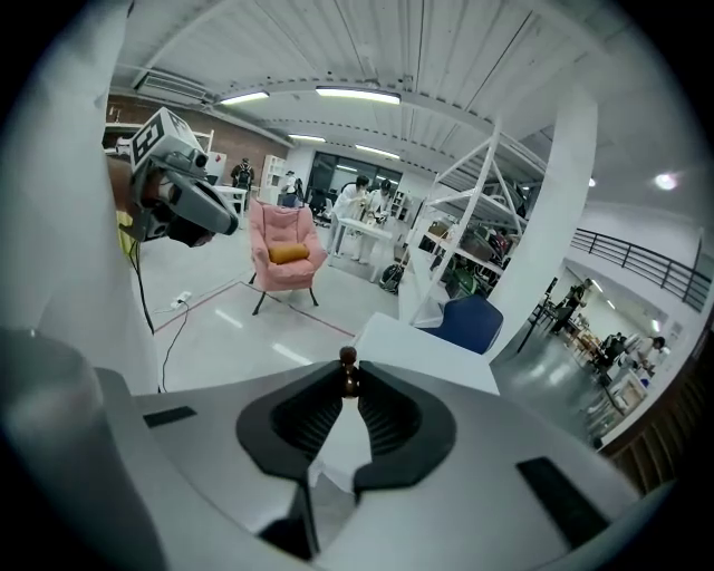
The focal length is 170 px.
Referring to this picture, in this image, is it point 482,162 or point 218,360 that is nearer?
point 218,360

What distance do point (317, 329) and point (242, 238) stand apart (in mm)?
2398

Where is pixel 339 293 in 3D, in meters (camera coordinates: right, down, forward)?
(-0.216, 0.151, 2.130)

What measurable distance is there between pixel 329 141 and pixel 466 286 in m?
5.996

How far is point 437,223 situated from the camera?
198.3 cm

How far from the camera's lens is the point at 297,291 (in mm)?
1875

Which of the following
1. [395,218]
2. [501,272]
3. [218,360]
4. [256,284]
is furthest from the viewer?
[395,218]

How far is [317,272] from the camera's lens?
7.980 feet

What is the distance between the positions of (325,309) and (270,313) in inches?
22.03

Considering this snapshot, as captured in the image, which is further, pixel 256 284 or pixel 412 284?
pixel 412 284

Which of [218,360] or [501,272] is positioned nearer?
[218,360]

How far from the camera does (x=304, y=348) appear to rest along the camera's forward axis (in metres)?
1.258

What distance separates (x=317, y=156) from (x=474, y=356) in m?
6.502

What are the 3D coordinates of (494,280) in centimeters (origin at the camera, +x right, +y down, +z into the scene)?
(125.8, -1.4, 128.7)

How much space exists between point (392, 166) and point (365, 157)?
90.1 centimetres

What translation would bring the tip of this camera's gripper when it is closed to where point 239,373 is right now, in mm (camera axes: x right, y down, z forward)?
(-758, 542, 785)

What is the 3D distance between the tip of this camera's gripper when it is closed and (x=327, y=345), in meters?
1.366

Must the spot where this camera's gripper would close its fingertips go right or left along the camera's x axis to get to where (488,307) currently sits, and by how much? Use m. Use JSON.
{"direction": "right", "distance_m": 0.900}

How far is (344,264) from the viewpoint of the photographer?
9.876 ft

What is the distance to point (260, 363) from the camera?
3.329 feet

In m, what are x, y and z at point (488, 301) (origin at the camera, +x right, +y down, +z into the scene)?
(0.923, 0.138, 1.007)

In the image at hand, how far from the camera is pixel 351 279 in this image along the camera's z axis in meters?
2.588

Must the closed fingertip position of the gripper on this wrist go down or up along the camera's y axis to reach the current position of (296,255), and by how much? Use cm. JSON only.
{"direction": "up", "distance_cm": 29.2}

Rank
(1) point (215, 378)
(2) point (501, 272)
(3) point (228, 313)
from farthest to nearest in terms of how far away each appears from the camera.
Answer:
(3) point (228, 313) → (2) point (501, 272) → (1) point (215, 378)

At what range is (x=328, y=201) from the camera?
4.932 metres

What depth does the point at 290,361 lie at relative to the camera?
1.113m

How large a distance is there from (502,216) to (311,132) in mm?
5673
